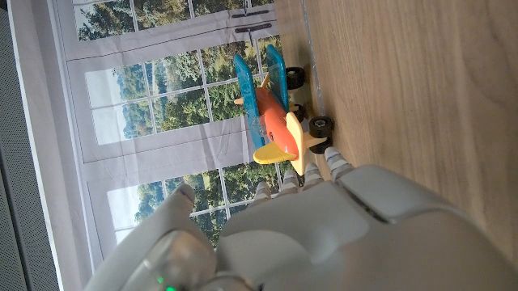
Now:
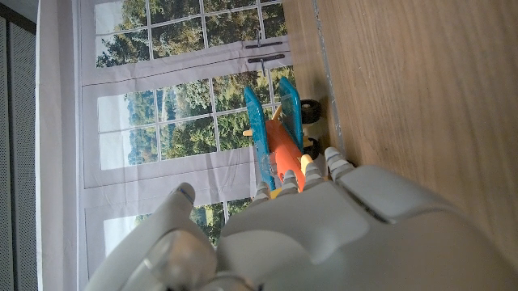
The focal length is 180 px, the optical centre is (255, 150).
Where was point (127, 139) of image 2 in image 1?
[120, 114]
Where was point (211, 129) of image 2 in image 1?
[203, 101]
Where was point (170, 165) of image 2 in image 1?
[166, 137]
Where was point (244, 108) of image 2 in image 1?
[234, 79]
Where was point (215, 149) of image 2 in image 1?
[208, 120]
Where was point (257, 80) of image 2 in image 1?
[245, 50]
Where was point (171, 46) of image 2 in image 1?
[156, 16]
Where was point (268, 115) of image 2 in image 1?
[257, 86]
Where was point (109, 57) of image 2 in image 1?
[91, 29]
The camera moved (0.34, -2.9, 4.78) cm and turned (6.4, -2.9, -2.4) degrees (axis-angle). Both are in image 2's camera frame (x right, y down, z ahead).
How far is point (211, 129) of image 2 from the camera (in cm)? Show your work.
Match in image 1: (203, 101)
Lens distortion: small
Without the rotation = (203, 101) rotated by (-6.4, 2.9, 2.4) degrees = (215, 121)
Disparity in y = 121 - 129 = -8 px, too small to triangulate
Depth ≈ 59.9 cm
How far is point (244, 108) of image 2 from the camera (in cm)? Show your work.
Match in image 1: (234, 79)
Lens distortion: small, but non-square pixels can throw off triangulation
Depth ≈ 60.1 cm
